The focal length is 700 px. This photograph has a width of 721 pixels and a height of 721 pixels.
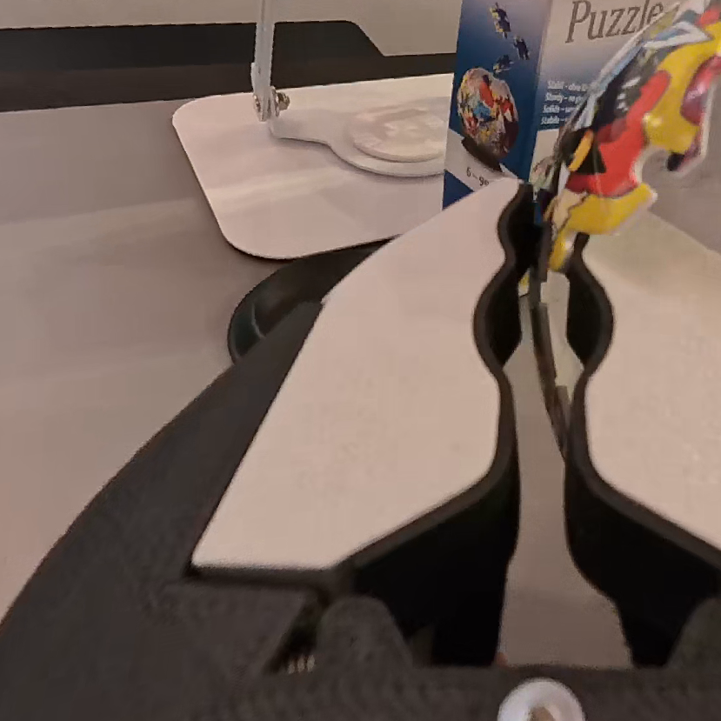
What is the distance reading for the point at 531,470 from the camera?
259 mm

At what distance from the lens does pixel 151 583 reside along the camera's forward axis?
7.3 cm

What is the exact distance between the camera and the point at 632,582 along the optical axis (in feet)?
0.23

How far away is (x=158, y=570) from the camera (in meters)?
0.07

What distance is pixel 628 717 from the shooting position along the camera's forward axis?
0.05 metres

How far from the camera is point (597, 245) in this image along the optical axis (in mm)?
98

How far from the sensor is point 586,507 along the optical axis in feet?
0.23

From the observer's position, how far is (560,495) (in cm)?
25.0

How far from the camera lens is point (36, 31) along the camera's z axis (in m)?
0.51
